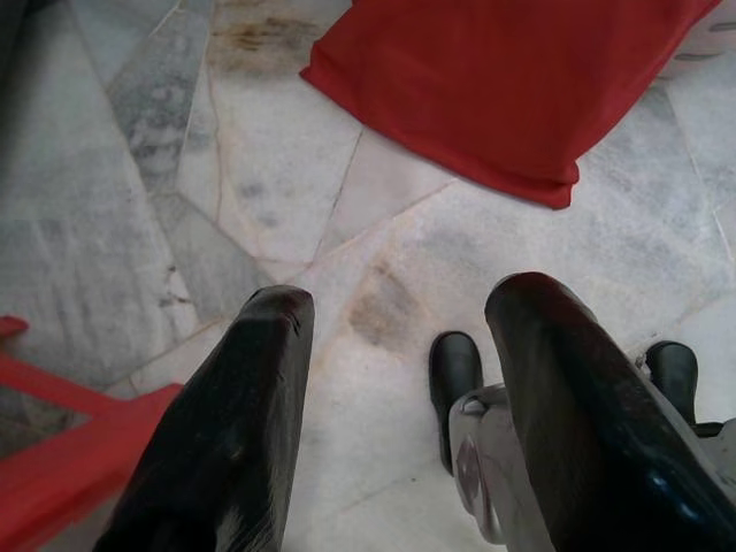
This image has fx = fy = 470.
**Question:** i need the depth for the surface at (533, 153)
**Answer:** The distance between the lens and the surface at (533, 153) is 0.544 m.

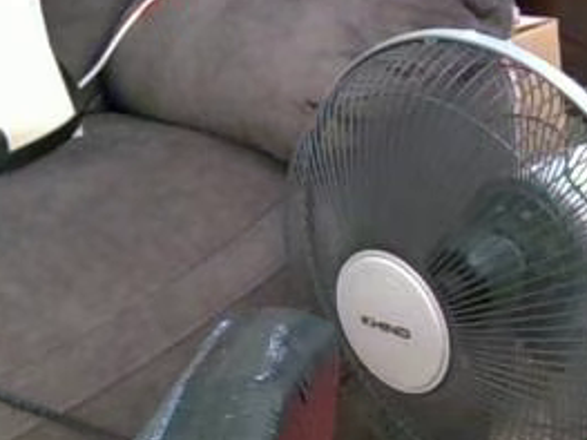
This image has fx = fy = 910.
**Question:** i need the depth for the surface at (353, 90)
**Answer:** The distance between the lens and the surface at (353, 90) is 0.641 m.

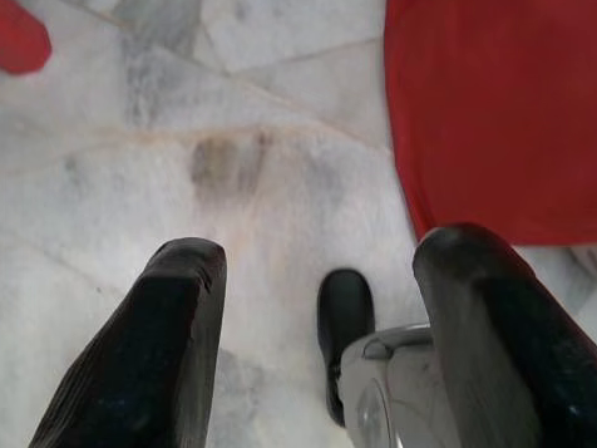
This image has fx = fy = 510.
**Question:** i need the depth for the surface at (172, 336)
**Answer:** The distance between the lens and the surface at (172, 336) is 0.063 m.

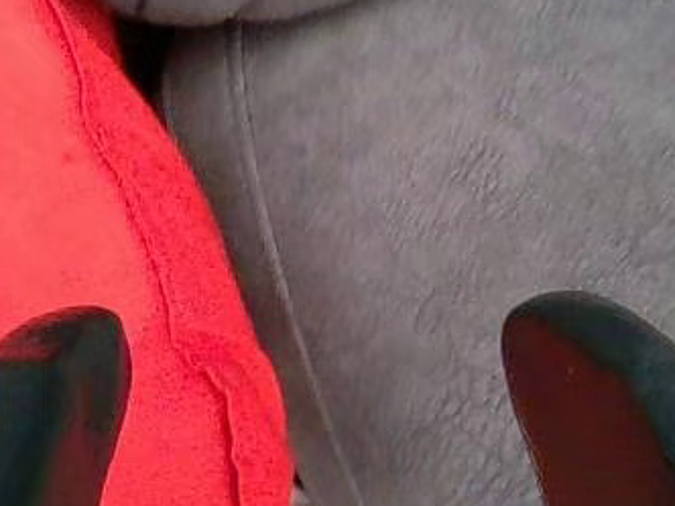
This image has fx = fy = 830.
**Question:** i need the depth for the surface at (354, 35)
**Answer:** The distance between the lens and the surface at (354, 35) is 0.243 m.

